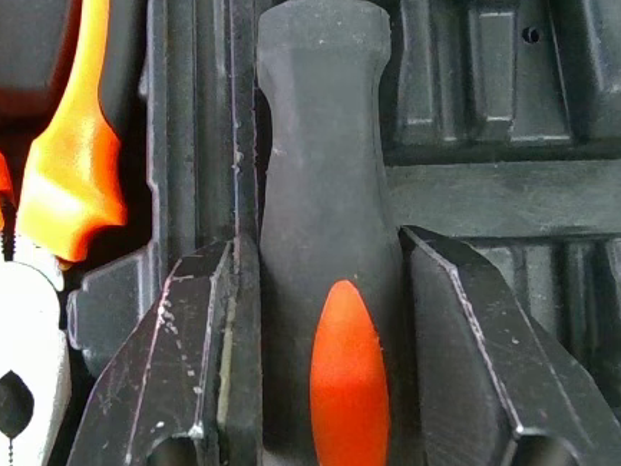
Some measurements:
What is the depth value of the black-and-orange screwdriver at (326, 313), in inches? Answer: about 3.1 inches
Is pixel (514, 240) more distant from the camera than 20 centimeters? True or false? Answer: false
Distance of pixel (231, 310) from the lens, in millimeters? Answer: about 74 millimeters
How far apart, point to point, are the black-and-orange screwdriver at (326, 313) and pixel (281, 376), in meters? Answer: about 0.011 meters
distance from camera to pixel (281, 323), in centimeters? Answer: about 8.1 centimeters
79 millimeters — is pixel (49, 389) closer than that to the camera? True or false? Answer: false
